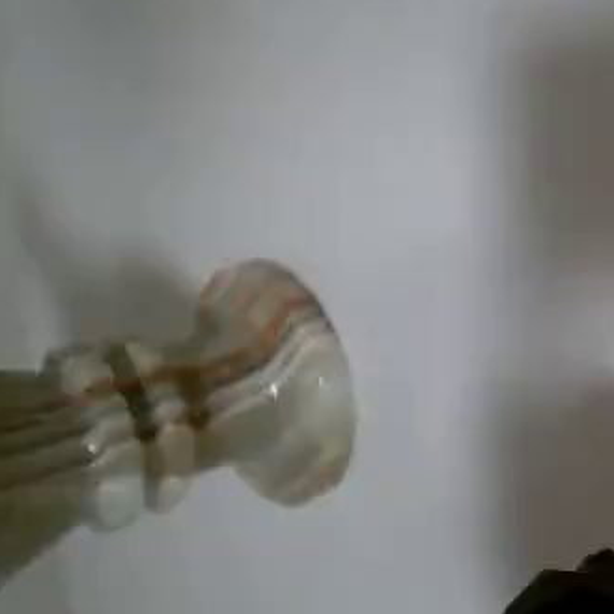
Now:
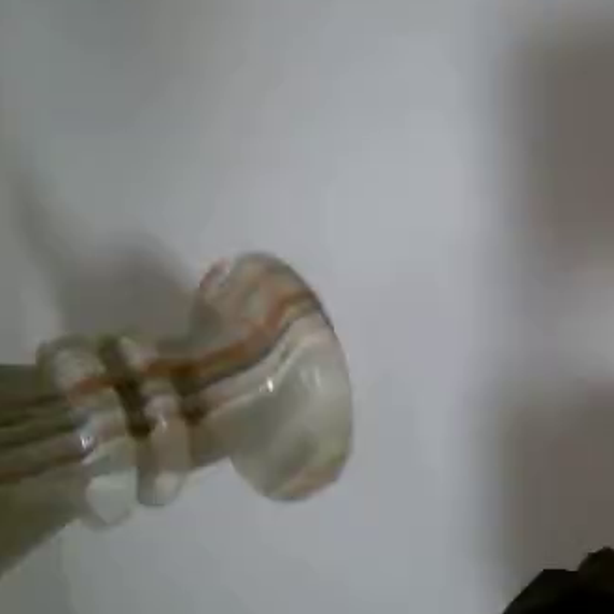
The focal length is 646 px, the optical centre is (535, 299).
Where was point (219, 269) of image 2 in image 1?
[222, 276]
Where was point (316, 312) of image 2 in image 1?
[318, 318]
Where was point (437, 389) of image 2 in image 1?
[438, 390]
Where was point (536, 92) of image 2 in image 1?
[534, 99]
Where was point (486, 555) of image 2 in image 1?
[487, 554]
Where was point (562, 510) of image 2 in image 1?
[562, 509]
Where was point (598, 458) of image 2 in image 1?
[597, 457]
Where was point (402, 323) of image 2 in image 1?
[403, 326]
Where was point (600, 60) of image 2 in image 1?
[595, 67]
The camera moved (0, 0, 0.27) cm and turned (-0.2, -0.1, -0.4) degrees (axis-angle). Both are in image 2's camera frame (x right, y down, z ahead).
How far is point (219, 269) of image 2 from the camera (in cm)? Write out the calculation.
Same point in image 1: (222, 276)
Lens distortion: small
With the camera's turn undone = (222, 276) rotated by (0.2, 0.1, 0.4) degrees = (224, 272)
Shift in x = 224 - 219 = 5 px, too small to triangulate
Depth: about 22.7 cm
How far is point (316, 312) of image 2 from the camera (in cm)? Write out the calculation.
Same point in image 1: (318, 318)
Lens distortion: small
With the camera's turn undone = (318, 318) rotated by (0.2, 0.1, 0.4) degrees = (319, 314)
Shift in x = 319 - 316 = 3 px, too small to triangulate
Depth: about 19.8 cm
